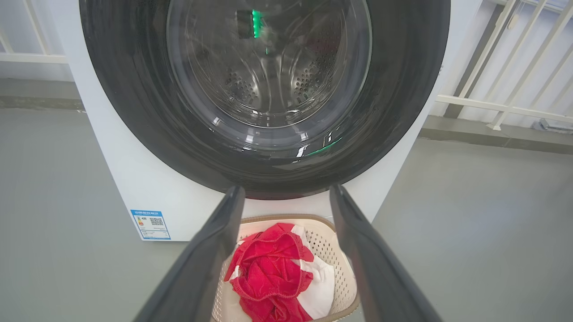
When pixel (x=486, y=242) and pixel (x=162, y=94) are compared by camera distance, the farther is pixel (x=486, y=242).
In this image, the depth of pixel (x=441, y=264) is roughly 23.4 in.
Along the camera's viewing axis, pixel (x=258, y=217) is 19.7 in out.
Pixel (x=149, y=47) sits 11.9 in from the camera.
The image puts pixel (x=70, y=228) at a depth of 22.7 in.
Looking through the camera, pixel (x=379, y=180) is about 18.8 in away.
From pixel (x=162, y=94) to pixel (x=70, y=228) it is 21.8 in.
